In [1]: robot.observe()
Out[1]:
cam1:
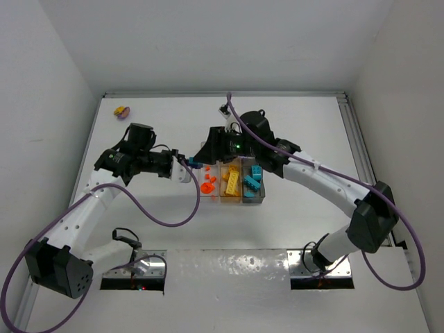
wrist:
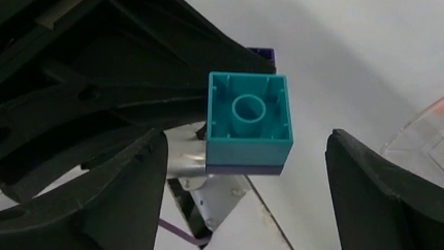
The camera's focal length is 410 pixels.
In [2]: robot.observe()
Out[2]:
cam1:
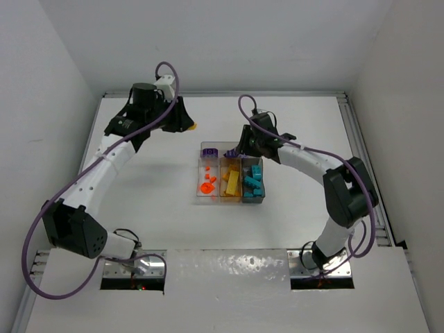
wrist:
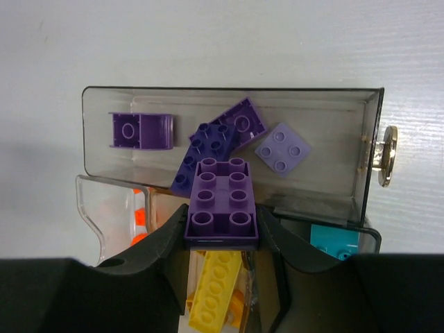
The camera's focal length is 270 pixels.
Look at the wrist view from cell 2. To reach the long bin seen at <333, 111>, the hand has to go right.
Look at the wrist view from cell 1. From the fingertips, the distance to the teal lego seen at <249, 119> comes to 12 mm.
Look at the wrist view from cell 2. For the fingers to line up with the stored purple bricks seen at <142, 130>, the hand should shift 67 mm to the left.
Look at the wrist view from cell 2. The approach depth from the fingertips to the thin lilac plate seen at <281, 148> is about 70 mm.
